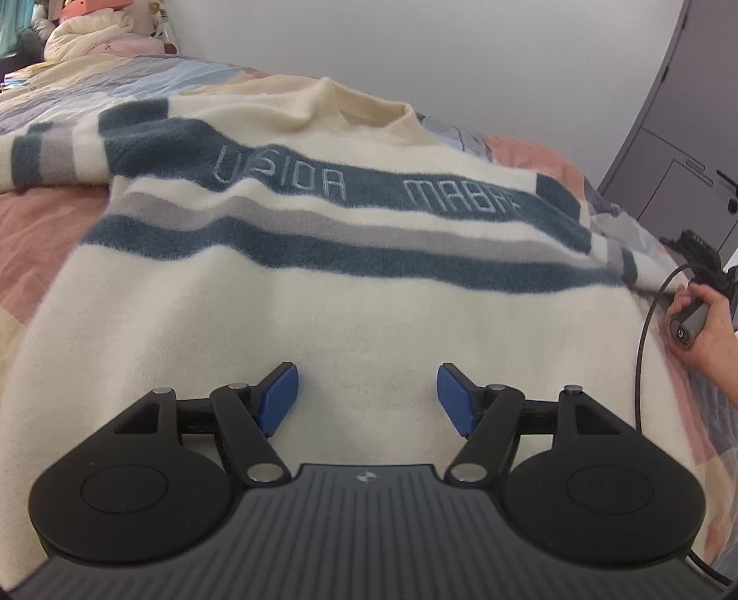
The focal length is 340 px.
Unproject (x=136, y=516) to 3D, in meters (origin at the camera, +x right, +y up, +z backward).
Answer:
(-0.041, -0.040, -0.040)

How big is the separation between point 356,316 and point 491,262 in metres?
0.131

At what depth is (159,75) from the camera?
0.474 metres

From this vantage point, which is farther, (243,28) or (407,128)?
(243,28)

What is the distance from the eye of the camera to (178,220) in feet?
0.643

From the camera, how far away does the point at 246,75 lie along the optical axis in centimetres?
56.5

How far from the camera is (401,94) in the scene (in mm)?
1405

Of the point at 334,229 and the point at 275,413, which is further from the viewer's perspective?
the point at 334,229

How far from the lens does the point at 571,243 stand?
337 millimetres

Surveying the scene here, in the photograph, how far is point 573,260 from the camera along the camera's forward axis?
28.6 cm

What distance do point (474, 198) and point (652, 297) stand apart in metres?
0.344

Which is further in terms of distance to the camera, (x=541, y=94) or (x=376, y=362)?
(x=541, y=94)

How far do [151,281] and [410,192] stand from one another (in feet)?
0.798

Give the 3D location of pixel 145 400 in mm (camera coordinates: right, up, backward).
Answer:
(-66, -33, -82)

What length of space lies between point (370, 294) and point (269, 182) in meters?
0.129

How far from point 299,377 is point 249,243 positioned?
8.9 cm

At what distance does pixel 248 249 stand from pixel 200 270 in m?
0.033

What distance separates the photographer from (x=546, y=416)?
90mm

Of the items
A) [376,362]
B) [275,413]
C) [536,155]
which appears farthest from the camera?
[536,155]

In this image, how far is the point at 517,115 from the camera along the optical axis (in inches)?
54.25

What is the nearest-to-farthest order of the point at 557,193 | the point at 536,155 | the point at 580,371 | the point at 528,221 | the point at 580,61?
the point at 580,371, the point at 528,221, the point at 557,193, the point at 536,155, the point at 580,61

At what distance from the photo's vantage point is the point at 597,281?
271 millimetres

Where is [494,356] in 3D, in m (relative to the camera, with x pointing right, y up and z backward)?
(0.076, -0.041, -0.199)
